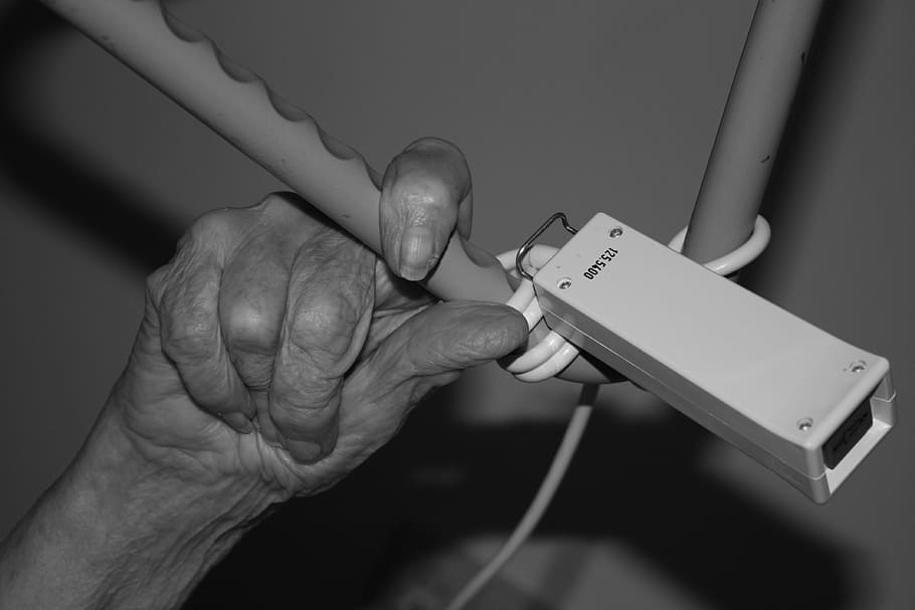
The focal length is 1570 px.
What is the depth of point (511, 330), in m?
0.488
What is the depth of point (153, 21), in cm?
47.4
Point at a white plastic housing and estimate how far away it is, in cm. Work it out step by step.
Location: (718, 353)
Endpoints: (555, 256), (875, 443)
Apparent size = √((875 - 555)² + (443 - 256)²) = 371 px
Physical size ≈ 11.0 cm
Depth = focal length · physical size / apparent size = 1570 · 11.0 / 371 = 46.5 cm
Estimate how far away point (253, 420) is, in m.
0.592
